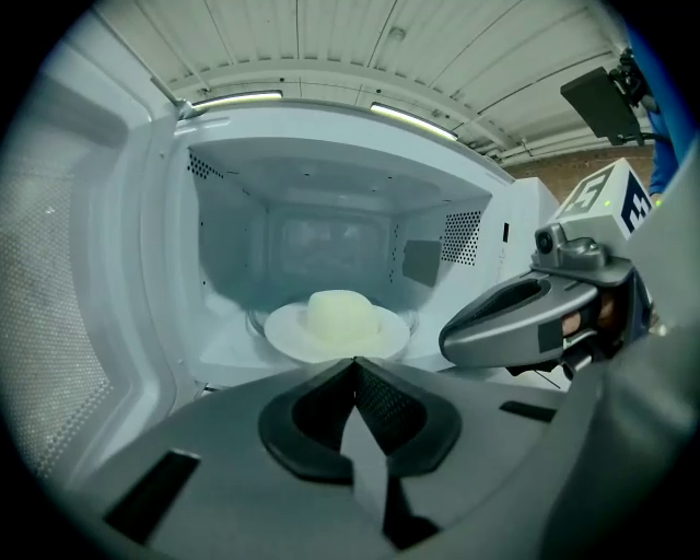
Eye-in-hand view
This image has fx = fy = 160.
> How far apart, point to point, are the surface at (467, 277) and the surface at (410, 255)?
0.128 meters
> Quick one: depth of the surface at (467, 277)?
0.182 meters
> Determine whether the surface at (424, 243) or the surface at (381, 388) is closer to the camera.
the surface at (381, 388)
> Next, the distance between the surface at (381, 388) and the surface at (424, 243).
0.242 meters
